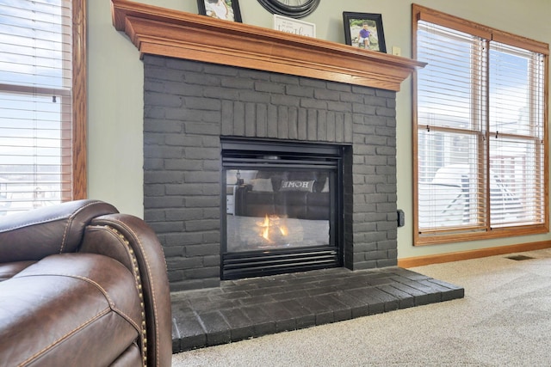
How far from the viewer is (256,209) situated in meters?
2.31

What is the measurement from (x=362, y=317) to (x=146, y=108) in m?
1.63

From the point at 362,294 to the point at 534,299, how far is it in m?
1.06

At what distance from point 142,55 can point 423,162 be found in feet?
7.46

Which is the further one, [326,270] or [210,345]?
[326,270]

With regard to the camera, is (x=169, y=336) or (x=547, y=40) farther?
(x=547, y=40)

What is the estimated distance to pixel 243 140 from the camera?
212cm

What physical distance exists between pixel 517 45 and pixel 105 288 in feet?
13.3

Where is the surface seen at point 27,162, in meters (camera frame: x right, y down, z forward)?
(-1.29, -0.11, 1.71)

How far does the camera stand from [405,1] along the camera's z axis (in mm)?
2656

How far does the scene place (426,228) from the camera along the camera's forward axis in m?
2.78

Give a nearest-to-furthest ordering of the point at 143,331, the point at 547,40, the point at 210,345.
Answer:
the point at 143,331 → the point at 210,345 → the point at 547,40

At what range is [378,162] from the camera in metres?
2.48

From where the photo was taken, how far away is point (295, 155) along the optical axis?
91.2 inches

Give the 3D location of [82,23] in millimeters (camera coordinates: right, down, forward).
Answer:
(-1040, -862, 1764)

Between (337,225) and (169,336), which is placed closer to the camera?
(169,336)

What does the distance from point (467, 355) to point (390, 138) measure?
1.58 metres

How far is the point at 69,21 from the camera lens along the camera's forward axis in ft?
5.79

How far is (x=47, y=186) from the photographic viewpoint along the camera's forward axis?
175 centimetres

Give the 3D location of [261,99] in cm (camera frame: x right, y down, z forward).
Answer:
(-9, -54, 211)

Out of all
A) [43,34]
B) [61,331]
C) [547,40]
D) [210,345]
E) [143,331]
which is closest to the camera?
[61,331]

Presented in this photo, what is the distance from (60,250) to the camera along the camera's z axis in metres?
0.91

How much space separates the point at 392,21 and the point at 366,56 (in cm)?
64
